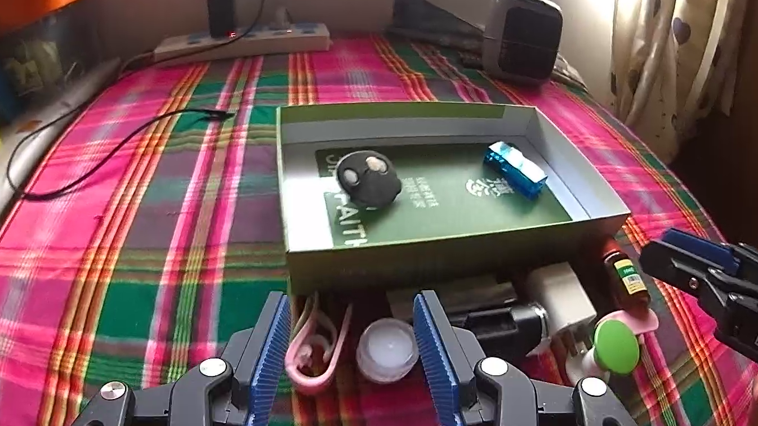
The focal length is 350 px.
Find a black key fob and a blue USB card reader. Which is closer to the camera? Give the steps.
Black key fob: pixel (369, 179), depth ≈ 22.0 cm
Blue USB card reader: pixel (517, 169), depth ≈ 25.0 cm
Compare the depths: 22.0 < 25.0
Closer to the camera: black key fob
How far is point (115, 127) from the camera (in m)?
0.294
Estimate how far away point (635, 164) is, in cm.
31.6
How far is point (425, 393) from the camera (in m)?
0.144
